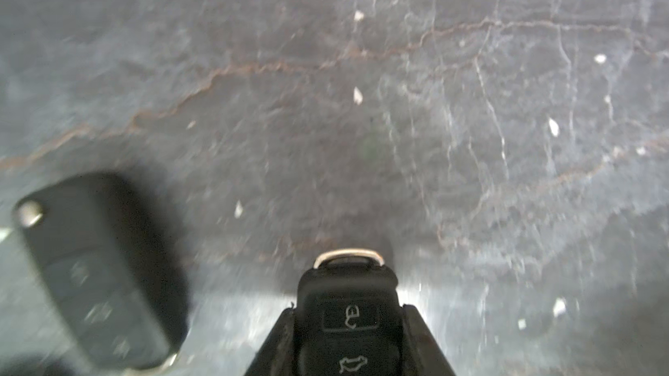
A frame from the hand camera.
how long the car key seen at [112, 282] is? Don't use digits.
six centimetres
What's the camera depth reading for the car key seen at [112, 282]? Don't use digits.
nine centimetres
